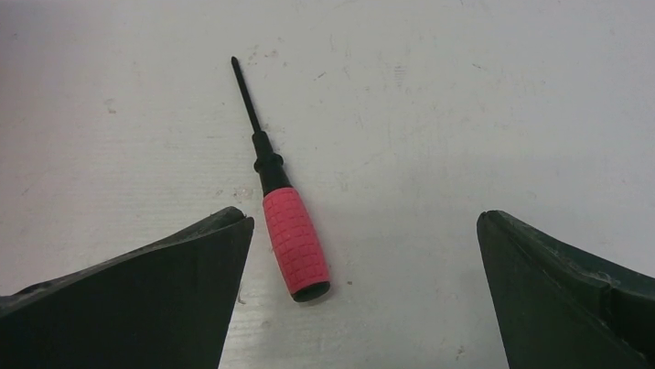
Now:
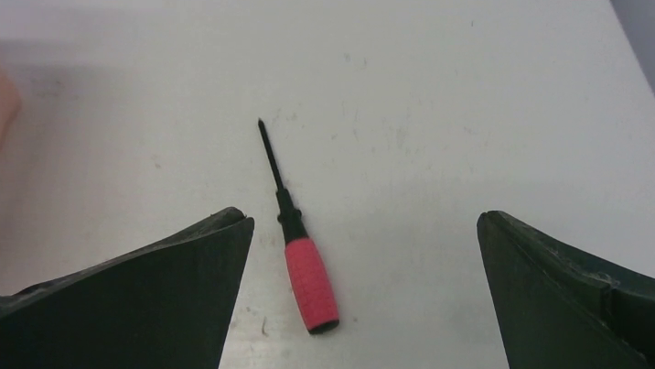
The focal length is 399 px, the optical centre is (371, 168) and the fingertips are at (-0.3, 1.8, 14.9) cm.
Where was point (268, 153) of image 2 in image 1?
[243, 94]
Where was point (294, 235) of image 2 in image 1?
[274, 184]
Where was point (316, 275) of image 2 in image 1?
[300, 230]
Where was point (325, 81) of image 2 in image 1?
[309, 15]
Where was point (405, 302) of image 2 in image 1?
[408, 262]
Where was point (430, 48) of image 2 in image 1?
out of view
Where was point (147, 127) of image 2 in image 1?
[100, 68]
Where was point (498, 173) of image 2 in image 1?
[512, 116]
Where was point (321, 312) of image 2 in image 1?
[308, 274]
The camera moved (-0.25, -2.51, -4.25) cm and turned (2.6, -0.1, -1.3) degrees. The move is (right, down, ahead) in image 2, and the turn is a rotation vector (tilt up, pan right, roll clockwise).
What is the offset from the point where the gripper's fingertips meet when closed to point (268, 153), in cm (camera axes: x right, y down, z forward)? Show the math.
In image 1: (243, 94)
Lens distortion: small
Without the rotation = (243, 94) rotated by (-2.6, 0.1, 1.3) degrees = (246, 110)
Parallax in y = 110 - 153 = -43 px
Pixels from centre = 110 - 168 = -58 px
Depth = (focal length * move down - pixels from centre * move ahead) / parallax = (399 * (-2.51) - (-58) * (-4.25)) / (-43) = (-1001.49 - 246.5) / (-43) = -1247.99 / (-43) = 29.0 cm
Right of the camera = (x - centre x) * depth / focal length = (268 - 371) * 29.0 / 399 = -7.5 cm
Down from the camera = (y - centre y) * depth / focal length = (153 - 168) * 29.0 / 399 = -1.1 cm
Offset = (right, down, depth) - fingertips = (-7.5, -1.1, 29.0) - (-0.3, 1.8, 14.9) = (-7.2, -2.9, 14.1) cm
Is that point where the fingertips would close? no
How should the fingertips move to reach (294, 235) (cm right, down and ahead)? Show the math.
In image 1: (274, 184)
Lens distortion: small
Without the rotation = (274, 184) rotated by (-2.6, 0.1, 1.3) degrees = (274, 200)
Parallax in y = 200 - 235 = -35 px
Pixels from centre = 200 - 168 = 32 px
Depth = (focal length * move down - pixels from centre * move ahead) / parallax = (399 * (-2.51) - 32 * (-4.25)) / (-35) = (-1001.49 - (-136)) / (-35) = -865.49 / (-35) = 24.7 cm
Right of the camera = (x - centre x) * depth / focal length = (294 - 371) * 24.7 / 399 = -4.8 cm
Down from the camera = (y - centre y) * depth / focal length = (235 - 168) * 24.7 / 399 = 4.1 cm
Offset = (right, down, depth) - fingertips = (-4.8, 4.1, 24.7) - (-0.3, 1.8, 14.9) = (-4.5, 2.3, 9.8) cm
Is that point where the fingertips would close? no
